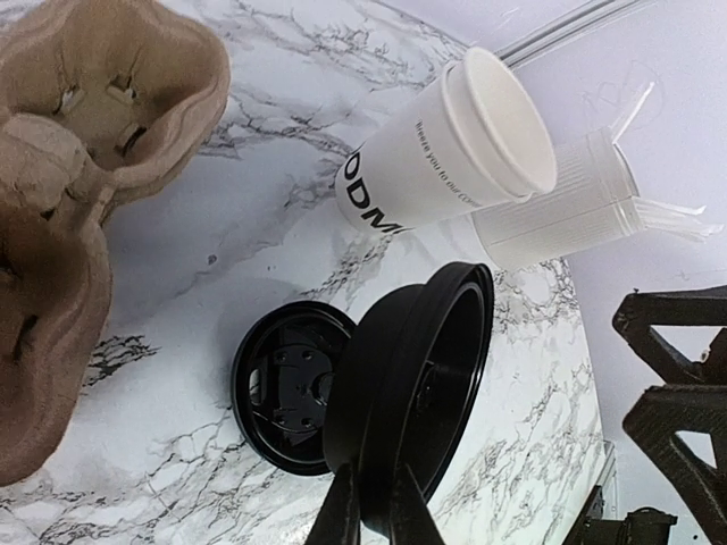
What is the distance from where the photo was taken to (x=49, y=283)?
0.11 meters

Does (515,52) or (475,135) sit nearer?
(475,135)

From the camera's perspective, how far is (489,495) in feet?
0.96

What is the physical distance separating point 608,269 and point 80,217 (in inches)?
25.95

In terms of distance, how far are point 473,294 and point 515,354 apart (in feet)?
0.92

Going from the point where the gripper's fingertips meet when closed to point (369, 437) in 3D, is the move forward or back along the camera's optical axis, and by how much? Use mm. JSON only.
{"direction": "back", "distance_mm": 17}

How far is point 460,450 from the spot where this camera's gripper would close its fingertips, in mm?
218

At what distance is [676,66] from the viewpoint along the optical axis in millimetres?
400

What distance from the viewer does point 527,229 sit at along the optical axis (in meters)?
0.33

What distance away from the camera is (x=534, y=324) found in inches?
16.22

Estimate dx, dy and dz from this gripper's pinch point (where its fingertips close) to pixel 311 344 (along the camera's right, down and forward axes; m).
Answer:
(-0.029, -0.023, 0.086)

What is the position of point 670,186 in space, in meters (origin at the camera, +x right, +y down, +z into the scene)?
(0.462, -0.144, 0.454)

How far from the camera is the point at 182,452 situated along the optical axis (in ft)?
0.51

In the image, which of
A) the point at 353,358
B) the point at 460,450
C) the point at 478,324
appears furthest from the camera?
the point at 460,450

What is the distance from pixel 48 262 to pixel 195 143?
7.7cm

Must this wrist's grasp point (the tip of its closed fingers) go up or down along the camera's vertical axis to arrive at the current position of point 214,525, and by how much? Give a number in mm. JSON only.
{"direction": "down", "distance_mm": 69}

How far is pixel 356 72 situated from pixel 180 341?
0.870ft

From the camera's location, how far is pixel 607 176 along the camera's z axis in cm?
26.6

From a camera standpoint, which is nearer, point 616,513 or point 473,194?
point 473,194

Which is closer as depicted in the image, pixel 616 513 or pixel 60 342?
pixel 60 342

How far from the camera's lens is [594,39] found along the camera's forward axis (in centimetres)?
48.4

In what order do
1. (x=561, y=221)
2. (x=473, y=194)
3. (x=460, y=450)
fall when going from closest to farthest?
(x=473, y=194) < (x=460, y=450) < (x=561, y=221)

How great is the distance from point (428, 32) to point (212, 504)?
1.760 ft

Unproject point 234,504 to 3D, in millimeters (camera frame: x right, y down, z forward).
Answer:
(-69, 114, 163)

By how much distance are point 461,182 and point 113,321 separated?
0.18 metres

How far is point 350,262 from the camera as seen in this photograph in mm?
251

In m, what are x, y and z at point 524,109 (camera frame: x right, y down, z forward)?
(0.092, -0.103, 0.203)
